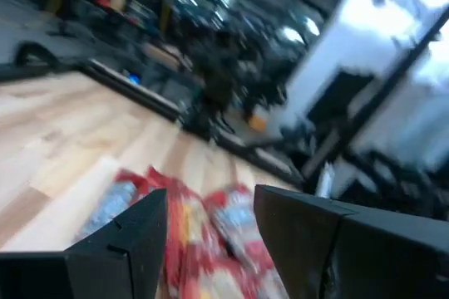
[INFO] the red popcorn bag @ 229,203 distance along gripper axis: 32.4 cm
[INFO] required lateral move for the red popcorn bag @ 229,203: right
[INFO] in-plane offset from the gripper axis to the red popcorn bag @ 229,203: 6.8 cm right, 19.3 cm down
